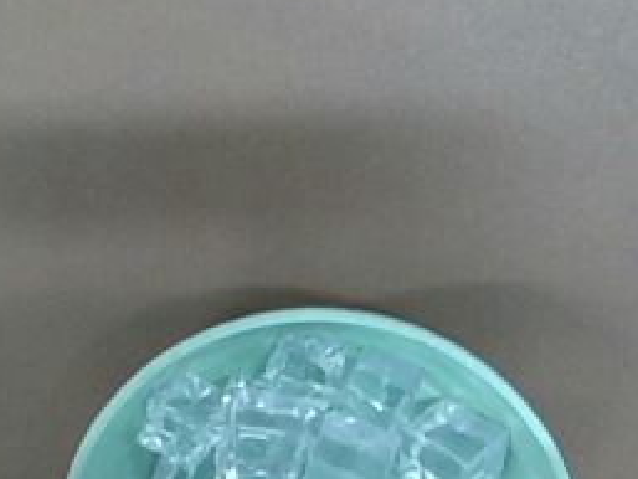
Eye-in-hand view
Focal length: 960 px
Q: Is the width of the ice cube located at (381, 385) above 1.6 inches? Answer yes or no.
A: no
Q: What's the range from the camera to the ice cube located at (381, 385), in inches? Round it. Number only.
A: 10
